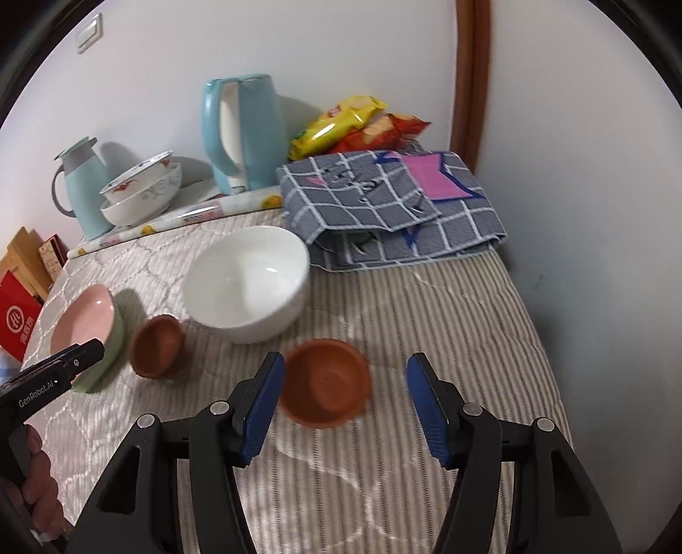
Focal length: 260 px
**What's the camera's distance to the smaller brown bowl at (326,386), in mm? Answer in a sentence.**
Looking through the camera, the smaller brown bowl at (326,386) is about 203mm away.

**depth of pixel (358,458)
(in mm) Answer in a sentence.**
Pixel (358,458) sits 169mm from the camera.

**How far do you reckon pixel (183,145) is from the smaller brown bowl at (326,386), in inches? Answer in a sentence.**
From pixel (183,145) to the smaller brown bowl at (326,386) it is 22.4in.

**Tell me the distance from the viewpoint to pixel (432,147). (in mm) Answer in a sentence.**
Pixel (432,147) appears at a camera distance of 516mm.

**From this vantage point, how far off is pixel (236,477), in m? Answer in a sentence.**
Pixel (236,477) has a depth from the camera of 0.156m.

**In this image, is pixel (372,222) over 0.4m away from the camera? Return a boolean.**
false

